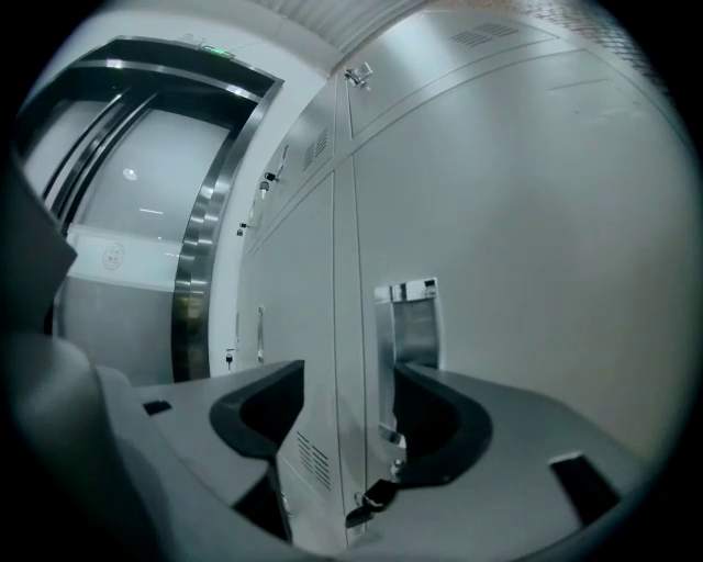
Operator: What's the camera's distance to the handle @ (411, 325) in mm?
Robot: It's roughly 93 mm from the lens.
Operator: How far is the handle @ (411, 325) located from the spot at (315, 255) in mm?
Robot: The distance is about 124 mm.
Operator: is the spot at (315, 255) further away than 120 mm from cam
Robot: yes
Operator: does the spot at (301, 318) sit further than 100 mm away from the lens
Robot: yes
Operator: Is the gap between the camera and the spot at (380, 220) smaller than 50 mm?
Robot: no
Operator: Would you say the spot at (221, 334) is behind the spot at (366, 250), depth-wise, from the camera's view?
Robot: yes
